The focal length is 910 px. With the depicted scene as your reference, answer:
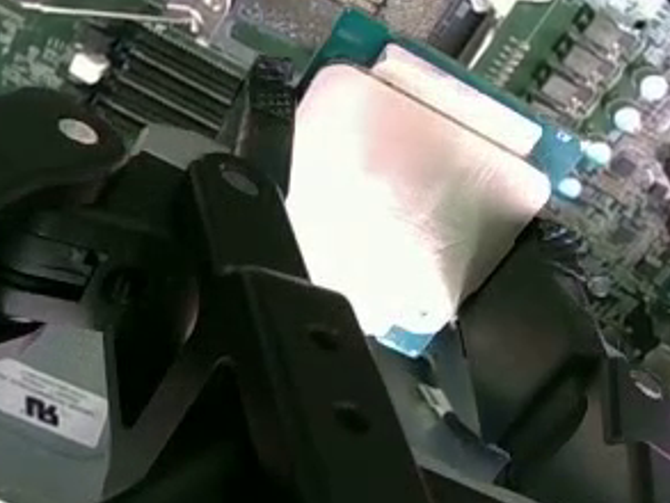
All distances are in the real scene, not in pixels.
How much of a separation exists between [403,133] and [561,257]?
1.27 inches

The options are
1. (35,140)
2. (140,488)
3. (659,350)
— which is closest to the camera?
(140,488)

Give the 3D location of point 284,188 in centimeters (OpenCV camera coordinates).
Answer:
(-0.7, -0.8, 11.9)

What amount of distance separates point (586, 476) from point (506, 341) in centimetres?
4.1

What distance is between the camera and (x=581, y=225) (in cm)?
31.1

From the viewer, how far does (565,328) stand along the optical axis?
0.428 feet

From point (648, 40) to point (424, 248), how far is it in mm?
158

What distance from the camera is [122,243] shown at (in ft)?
0.34

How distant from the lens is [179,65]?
28.5cm

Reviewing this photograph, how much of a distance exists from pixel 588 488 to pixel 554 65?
20.0 cm

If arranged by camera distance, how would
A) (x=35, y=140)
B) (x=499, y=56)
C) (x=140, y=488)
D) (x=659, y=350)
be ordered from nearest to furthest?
(x=140, y=488) < (x=35, y=140) < (x=499, y=56) < (x=659, y=350)

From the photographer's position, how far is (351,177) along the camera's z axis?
0.477ft

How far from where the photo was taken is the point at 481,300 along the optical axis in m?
0.16

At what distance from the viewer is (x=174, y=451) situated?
93 mm

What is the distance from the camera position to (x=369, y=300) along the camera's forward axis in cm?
15.9

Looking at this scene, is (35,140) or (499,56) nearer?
(35,140)

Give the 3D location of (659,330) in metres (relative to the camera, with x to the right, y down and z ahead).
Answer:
(0.113, 0.028, 0.317)

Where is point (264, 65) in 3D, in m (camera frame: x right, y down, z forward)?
(-0.011, -0.029, 0.143)

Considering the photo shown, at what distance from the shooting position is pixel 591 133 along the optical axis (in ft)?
0.95

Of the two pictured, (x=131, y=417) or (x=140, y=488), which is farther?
(x=131, y=417)

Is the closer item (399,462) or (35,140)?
(399,462)

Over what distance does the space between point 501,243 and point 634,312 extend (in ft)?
0.64

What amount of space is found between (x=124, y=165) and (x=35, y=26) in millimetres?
197
